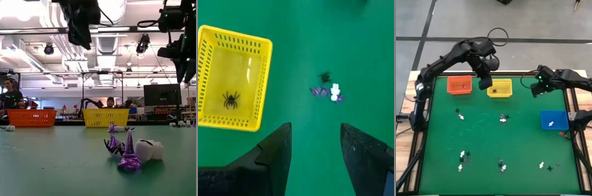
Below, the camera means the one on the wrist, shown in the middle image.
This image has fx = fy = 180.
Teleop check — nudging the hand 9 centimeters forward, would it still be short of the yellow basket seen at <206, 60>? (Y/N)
Y.
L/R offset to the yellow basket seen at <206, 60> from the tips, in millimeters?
Left: 171 millimeters.
